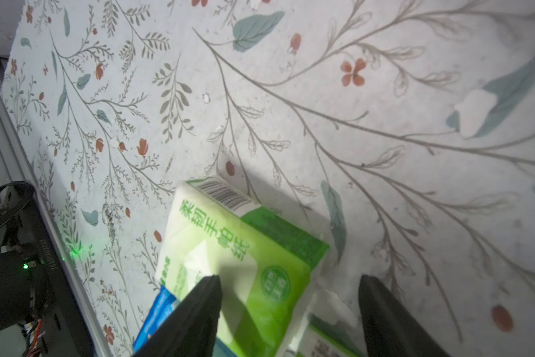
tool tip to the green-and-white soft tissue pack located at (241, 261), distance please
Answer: 23 millimetres, roughly.
